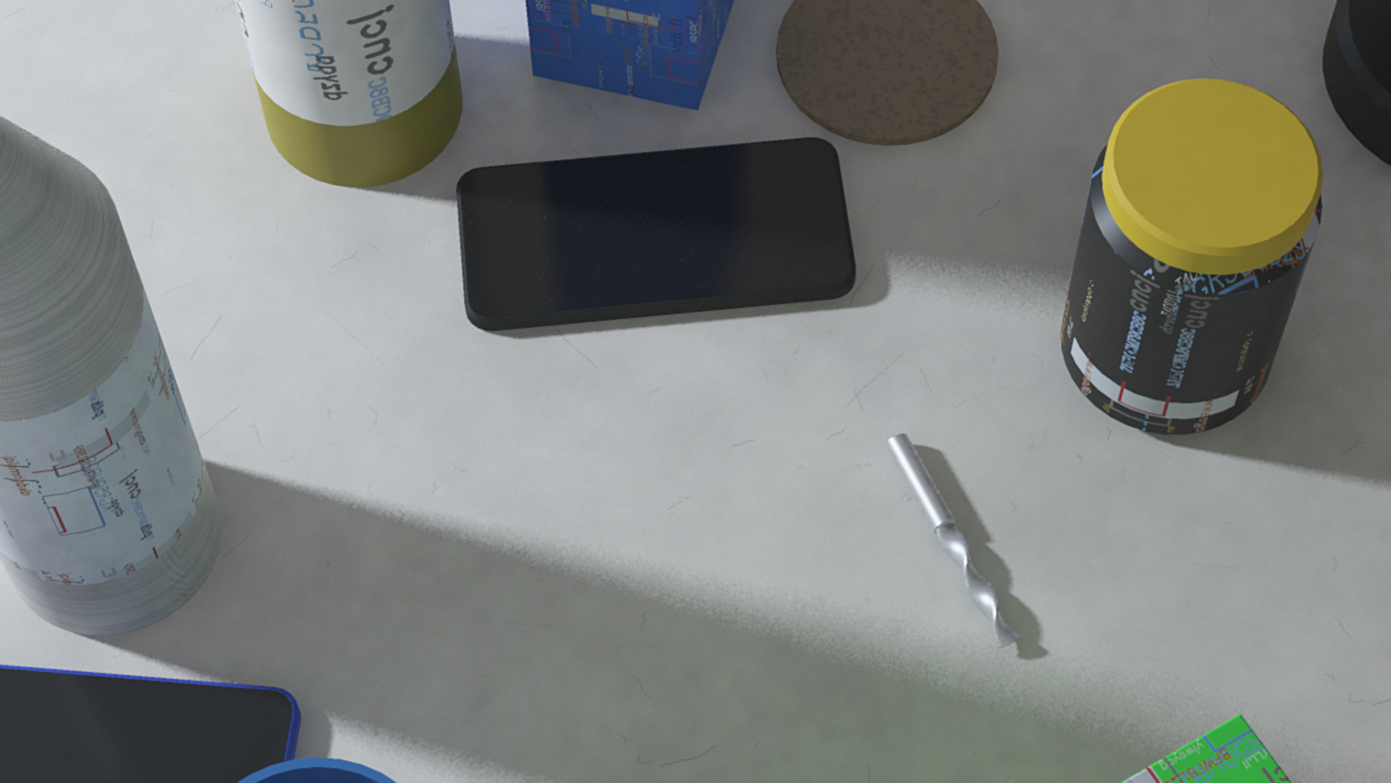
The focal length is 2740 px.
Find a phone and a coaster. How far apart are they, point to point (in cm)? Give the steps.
Phone: at (654, 234), depth ≈ 101.1 cm
Coaster: at (887, 66), depth ≈ 105.4 cm
Gap in the image plane ≈ 11.2 cm
Depth gap = 105.4 − 101.1 = 4.3 cm
Straight-line distance = √(gap in the image plane² + depth gap²) = √(11.2² + 4.3²) = 12.0 cm
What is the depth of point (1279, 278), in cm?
89.1
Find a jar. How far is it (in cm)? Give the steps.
Pixel: (1190, 255)
Edges: (1083, 220), (1296, 291)
Apparent size = √((1296 − 1083)² + (291 − 220)²) = 225 px
True size ≈ 7.4 cm
Depth = focal length × true size / apparent size = 2740 × 7.4 / 225 = 90.1 cm
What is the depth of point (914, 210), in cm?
102.5
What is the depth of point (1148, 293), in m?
0.899
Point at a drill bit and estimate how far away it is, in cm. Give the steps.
Pixel: (948, 533)
Edges: (893, 435), (1010, 643)
Apparent size = √((1010 − 893)² + (643 − 435)²) = 239 px
True size ≈ 8.7 cm
Depth = focal length × true size / apparent size = 2740 × 8.7 / 239 = 99.7 cm
